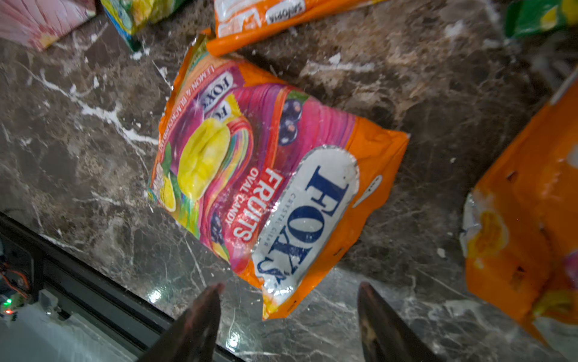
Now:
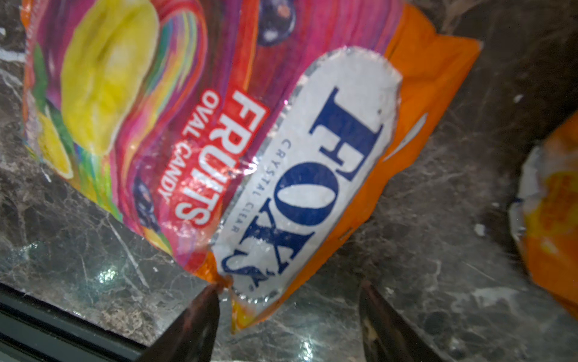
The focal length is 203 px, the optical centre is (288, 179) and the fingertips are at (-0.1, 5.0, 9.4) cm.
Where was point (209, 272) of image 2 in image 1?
[249, 275]
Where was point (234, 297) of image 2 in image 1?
[265, 292]
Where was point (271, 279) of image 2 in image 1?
[287, 278]
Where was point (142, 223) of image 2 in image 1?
[212, 240]
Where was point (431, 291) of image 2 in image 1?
[411, 301]
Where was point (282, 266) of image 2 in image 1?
[293, 269]
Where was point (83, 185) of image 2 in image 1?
[180, 215]
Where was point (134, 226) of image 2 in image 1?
[206, 241]
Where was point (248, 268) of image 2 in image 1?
[273, 270]
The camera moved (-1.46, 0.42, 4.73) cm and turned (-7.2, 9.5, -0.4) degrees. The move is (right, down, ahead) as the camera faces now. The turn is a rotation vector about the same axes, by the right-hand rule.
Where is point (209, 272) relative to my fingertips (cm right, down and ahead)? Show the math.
Same point in image 1: (249, 275)
Lens distortion: small, but non-square pixels can throw off triangulation
Estimated depth ≈ 8.4 cm
Right of the camera ≈ -3.3 cm
Down from the camera ≈ 3.6 cm
Offset = (right, down, depth) - fingertips = (-3.3, 3.6, 8.4) - (-0.1, 5.0, 9.4) = (-3.2, -1.4, -1.0) cm
Would closing now pinch that exact spot? maybe
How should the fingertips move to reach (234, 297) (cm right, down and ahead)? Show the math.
Same point in image 1: (265, 292)
Lens distortion: small, but non-square pixels can throw off triangulation
Estimated depth ≈ 8.5 cm
Right of the camera ≈ -2.3 cm
Down from the camera ≈ 4.7 cm
Offset = (right, down, depth) - fingertips = (-2.3, 4.7, 8.5) - (-0.1, 5.0, 9.4) = (-2.2, -0.3, -0.9) cm
Would closing now pinch that exact spot? maybe
